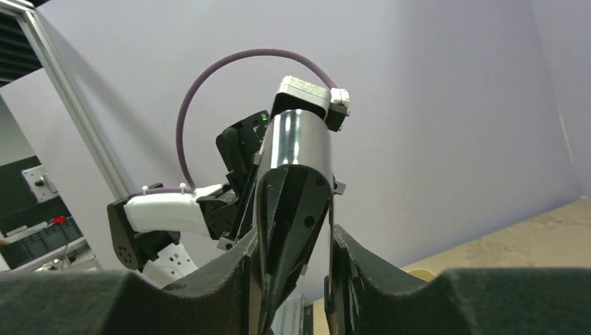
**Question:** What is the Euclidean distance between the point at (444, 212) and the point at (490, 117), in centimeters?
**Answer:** 25

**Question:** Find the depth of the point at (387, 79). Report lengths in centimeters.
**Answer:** 70

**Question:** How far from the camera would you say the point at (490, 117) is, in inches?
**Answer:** 28

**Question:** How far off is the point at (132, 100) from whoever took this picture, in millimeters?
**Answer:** 745

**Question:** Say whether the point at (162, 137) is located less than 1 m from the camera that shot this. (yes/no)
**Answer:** yes

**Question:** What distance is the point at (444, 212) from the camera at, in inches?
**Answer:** 30

